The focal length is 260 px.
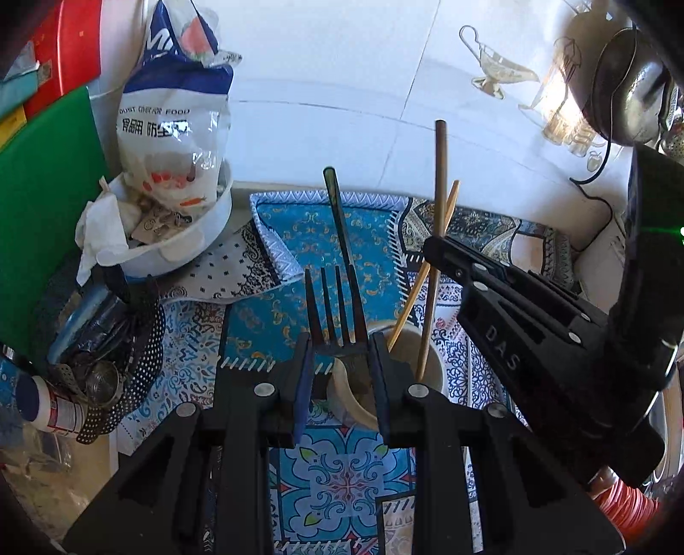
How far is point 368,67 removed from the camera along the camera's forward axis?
227mm

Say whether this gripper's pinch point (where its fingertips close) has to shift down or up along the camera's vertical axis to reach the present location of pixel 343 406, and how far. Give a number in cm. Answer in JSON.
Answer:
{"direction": "down", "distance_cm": 5.8}

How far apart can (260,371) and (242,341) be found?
40 mm

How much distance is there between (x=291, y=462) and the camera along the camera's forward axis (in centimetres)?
20.2

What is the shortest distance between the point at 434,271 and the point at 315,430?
0.620ft

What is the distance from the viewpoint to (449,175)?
0.349 metres

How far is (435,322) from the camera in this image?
327mm

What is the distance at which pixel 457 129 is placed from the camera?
287 millimetres

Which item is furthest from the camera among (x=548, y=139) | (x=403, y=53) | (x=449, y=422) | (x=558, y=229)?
(x=558, y=229)

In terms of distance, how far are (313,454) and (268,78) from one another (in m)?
0.407

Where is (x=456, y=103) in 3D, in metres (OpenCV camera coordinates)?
(0.143, -0.216, 0.257)

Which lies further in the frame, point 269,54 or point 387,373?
point 269,54

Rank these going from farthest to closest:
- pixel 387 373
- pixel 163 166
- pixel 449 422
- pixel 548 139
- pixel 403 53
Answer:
pixel 548 139, pixel 403 53, pixel 163 166, pixel 387 373, pixel 449 422

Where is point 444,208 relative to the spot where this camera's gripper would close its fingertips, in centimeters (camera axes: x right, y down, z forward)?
(6.7, -7.8, 3.0)

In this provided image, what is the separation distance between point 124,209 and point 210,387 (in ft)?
0.752

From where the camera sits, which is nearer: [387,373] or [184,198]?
[387,373]

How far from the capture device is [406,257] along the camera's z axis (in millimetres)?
381

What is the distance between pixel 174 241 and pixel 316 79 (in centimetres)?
23.2

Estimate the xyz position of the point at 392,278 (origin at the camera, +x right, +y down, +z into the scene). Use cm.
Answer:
(6.8, 0.5, 35.4)

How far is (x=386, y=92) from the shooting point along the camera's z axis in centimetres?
25.3

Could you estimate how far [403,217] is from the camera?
39.8cm

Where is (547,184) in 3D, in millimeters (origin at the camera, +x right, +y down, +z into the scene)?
(361, -160, 340)

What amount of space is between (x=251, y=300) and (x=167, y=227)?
131 mm

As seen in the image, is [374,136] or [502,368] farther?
[374,136]

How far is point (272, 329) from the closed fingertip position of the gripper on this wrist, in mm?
172

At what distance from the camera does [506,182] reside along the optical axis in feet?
1.146

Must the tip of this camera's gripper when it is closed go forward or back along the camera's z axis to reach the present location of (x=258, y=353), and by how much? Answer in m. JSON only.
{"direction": "forward", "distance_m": 0.131}
